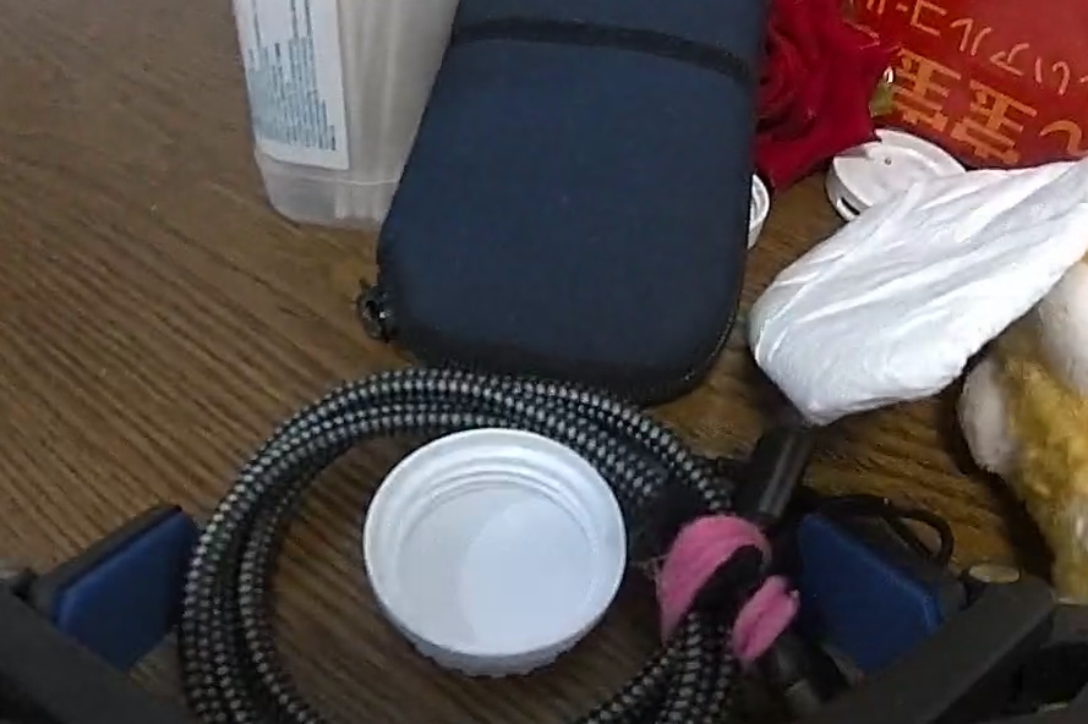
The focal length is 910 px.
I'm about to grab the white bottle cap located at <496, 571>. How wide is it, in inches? 1.5 inches.
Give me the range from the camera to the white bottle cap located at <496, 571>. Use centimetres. 13.7 centimetres.
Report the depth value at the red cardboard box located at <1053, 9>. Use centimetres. 18.2 centimetres.
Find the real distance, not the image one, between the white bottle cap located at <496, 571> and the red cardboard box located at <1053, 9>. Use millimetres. 180 millimetres.
